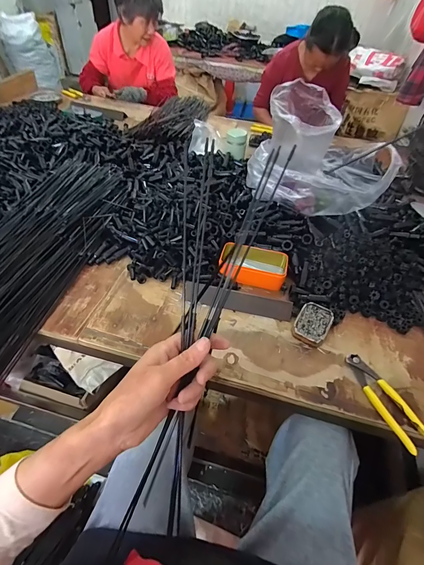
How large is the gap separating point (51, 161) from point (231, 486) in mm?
1178

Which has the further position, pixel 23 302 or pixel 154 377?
pixel 23 302

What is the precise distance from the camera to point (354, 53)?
5.732 feet

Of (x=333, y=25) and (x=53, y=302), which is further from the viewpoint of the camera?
(x=333, y=25)

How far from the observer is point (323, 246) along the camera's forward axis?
0.698 m

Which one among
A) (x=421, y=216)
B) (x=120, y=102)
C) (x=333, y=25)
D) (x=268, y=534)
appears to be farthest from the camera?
(x=120, y=102)

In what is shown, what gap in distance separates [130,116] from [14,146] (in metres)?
0.468

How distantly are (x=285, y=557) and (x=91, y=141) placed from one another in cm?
111.2

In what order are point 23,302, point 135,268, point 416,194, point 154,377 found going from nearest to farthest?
point 154,377 → point 23,302 → point 135,268 → point 416,194

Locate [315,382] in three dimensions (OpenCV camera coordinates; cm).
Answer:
(17.5, 17.0, 52.2)

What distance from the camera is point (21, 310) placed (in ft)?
1.837

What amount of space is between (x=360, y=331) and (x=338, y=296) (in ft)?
0.262

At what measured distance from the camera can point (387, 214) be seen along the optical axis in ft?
2.518

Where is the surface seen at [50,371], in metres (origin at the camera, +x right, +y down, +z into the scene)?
(-0.566, 0.312, 1.078)

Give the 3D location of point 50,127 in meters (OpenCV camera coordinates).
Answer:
(-0.524, -0.502, 0.999)

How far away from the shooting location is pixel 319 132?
620 millimetres

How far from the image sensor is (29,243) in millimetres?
628

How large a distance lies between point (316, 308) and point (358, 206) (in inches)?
10.40

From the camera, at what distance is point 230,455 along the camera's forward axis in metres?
1.066

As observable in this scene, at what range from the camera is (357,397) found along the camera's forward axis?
507 mm

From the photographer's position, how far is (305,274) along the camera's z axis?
659 mm

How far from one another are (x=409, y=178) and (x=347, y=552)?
0.966 meters

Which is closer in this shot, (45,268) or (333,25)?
(45,268)
